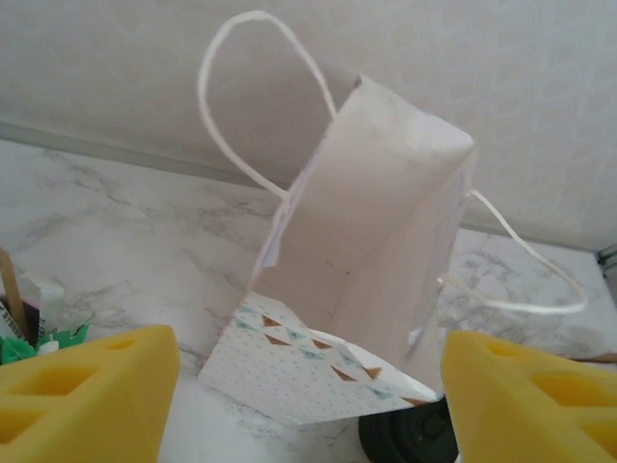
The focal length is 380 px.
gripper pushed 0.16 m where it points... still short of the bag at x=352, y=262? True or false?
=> True.
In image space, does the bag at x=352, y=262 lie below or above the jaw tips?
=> Above.
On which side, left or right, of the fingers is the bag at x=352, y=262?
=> Right.
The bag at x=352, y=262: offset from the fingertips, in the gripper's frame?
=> Right by 0.054 m, down by 0.220 m, forward by 0.358 m.
